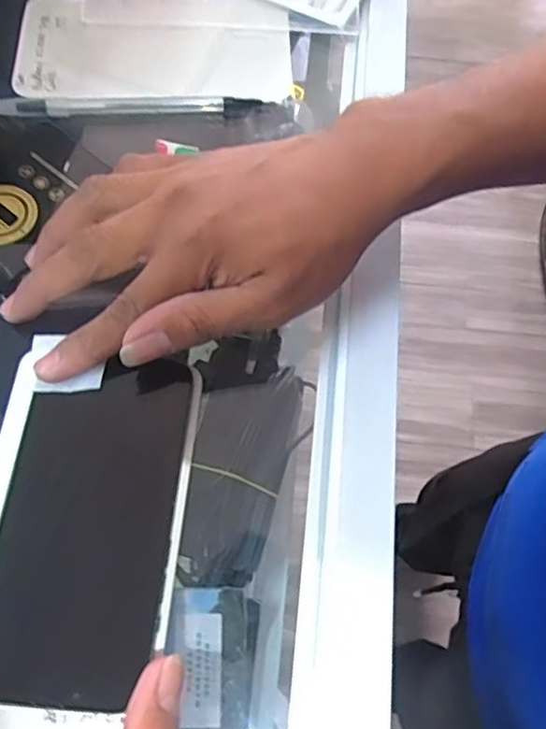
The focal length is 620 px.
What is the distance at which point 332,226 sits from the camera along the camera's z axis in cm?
26.5

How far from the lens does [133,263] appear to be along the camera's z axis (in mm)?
280

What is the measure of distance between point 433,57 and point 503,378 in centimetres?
97.1

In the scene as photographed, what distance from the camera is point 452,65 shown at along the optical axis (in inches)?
69.85

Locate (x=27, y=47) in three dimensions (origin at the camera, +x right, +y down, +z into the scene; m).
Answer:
(-0.144, -0.187, 0.361)

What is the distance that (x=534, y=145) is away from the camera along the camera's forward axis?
0.291 m

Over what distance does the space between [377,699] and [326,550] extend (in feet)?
0.199

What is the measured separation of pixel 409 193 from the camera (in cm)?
27.7

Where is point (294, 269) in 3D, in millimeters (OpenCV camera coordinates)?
(9, -40, 261)

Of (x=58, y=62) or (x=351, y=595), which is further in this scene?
(x=58, y=62)

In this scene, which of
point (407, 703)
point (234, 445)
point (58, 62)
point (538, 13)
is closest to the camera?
point (58, 62)

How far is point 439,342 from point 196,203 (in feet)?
4.301

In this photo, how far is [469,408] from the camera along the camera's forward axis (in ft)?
4.724

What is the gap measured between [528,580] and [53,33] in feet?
1.374

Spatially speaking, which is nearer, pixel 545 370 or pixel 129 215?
pixel 129 215

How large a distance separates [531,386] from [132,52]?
1.314m

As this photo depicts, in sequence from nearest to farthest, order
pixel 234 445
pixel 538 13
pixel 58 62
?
pixel 58 62 → pixel 234 445 → pixel 538 13

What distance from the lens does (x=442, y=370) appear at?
1.459 meters

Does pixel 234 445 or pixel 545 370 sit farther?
pixel 545 370

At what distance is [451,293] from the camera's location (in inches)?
59.90

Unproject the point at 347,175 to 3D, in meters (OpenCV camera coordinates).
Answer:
(0.032, -0.082, 0.269)

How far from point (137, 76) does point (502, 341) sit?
51.95 inches

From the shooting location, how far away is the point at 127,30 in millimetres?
372
